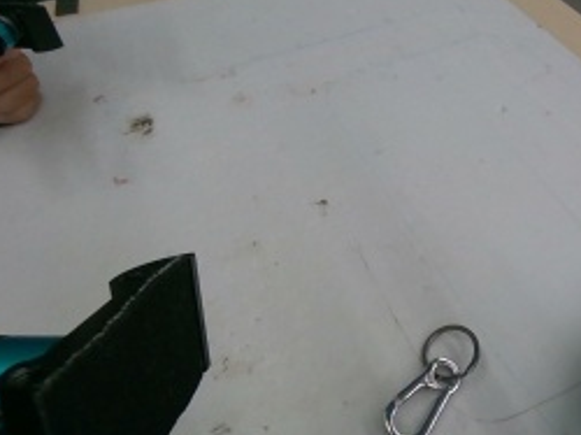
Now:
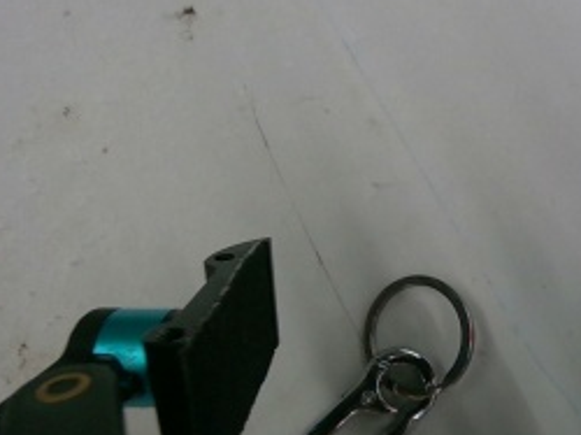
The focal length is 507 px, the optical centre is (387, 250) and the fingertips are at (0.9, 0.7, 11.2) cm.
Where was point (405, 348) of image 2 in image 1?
[444, 357]
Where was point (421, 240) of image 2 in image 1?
[448, 312]
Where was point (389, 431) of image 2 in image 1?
[437, 398]
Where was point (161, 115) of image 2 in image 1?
[308, 249]
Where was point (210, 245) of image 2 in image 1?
[336, 312]
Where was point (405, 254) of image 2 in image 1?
[440, 318]
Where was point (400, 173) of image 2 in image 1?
[437, 283]
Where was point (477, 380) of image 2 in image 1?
[480, 379]
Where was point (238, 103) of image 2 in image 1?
[351, 246]
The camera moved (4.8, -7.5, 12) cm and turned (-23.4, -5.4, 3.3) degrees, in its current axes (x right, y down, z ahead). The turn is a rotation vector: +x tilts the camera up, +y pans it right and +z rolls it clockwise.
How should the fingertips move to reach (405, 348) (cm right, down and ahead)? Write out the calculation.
Same point in image 1: (444, 357)
Lens distortion: small
Without the rotation = (444, 357) rotated by (23.4, 5.4, -3.3) degrees = (494, 142)
Disparity in y = 142 - 348 = -206 px
Pixels from centre = 142 - 250 = -108 px
Depth = (focal length × move down - pixels from centre × move ahead) / disparity = (507 × (-7.5) - (-108) × 12) / (-206) = (-3802.5 - (-1296)) / (-206) = -2506.5 / (-206) = 12.2 cm
Right of the camera = (x - centre x) × depth / focal length = (405 - 387) × 12.2 / 507 = 0.4 cm
Down from the camera = (y - centre y) × depth / focal length = (348 - 250) × 12.2 / 507 = 2.4 cm
From the fingertips = (right, down, depth) - fingertips = (0.4, 2.4, 12.2) - (0.9, 0.7, 11.2) = (-0.5, 1.7, 1.0) cm
Between the fingers? no
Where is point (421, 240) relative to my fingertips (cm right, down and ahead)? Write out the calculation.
Same point in image 1: (448, 312)
Lens distortion: small
Without the rotation = (448, 312) rotated by (23.4, 5.4, -3.3) degrees = (498, 94)
Disparity in y = 94 - 240 = -146 px
Pixels from centre = 94 - 250 = -156 px
Depth = (focal length × move down - pixels from centre × move ahead) / disparity = (507 × (-7.5) - (-156) × 12) / (-146) = (-3802.5 - (-1872)) / (-146) = -1930.5 / (-146) = 13.2 cm
Right of the camera = (x - centre x) × depth / focal length = (421 - 387) × 13.2 / 507 = 0.9 cm
Down from the camera = (y - centre y) × depth / focal length = (240 - 250) × 13.2 / 507 = -0.3 cm
From the fingertips = (right, down, depth) - fingertips = (0.9, -0.3, 13.2) - (0.9, 0.7, 11.2) = (0.0, -1.0, 2.0) cm
Between the fingers? no
